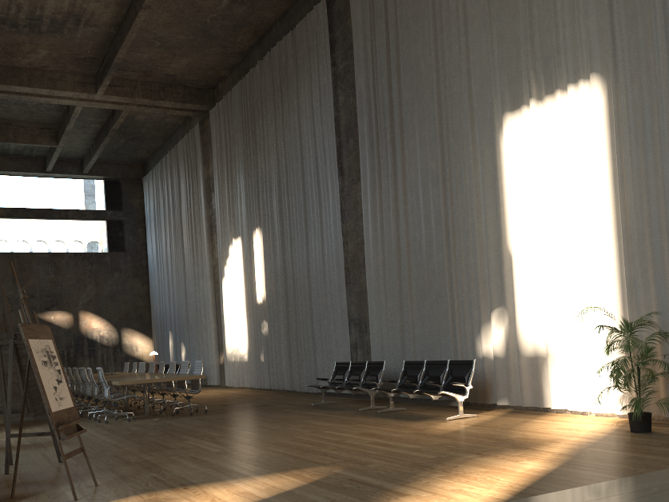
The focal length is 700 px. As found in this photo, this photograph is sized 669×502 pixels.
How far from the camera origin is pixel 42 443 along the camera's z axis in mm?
9907

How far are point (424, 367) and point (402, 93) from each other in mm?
5139

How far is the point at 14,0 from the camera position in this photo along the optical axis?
16.3 m

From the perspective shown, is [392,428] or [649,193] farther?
[392,428]

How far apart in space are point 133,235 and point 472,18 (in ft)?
71.2

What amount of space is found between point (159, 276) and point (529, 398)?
804 inches

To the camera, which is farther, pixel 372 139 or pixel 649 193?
pixel 372 139

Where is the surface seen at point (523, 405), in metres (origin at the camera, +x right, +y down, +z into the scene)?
(2.78, 2.27, 10.23)

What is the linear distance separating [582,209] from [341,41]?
7.80 meters

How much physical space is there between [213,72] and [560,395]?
49.8 ft

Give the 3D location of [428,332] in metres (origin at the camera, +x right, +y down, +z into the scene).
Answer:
(1.65, 1.44, 12.40)

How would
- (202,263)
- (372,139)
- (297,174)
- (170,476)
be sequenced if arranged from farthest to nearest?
(202,263)
(297,174)
(372,139)
(170,476)

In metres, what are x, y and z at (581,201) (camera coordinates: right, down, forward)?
(3.26, -0.63, 9.53)

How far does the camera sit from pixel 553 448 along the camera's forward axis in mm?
6965

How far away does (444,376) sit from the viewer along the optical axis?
10678 millimetres

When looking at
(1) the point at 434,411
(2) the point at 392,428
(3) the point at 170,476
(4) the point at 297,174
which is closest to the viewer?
(3) the point at 170,476

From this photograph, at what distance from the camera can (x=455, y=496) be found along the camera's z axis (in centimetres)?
509

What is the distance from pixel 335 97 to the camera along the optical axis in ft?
51.7

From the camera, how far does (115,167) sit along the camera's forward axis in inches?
1176

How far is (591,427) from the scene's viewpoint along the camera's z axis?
8343 millimetres

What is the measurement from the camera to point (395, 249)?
13249 millimetres

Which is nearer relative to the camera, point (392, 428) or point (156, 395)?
point (392, 428)

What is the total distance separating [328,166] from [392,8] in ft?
11.7
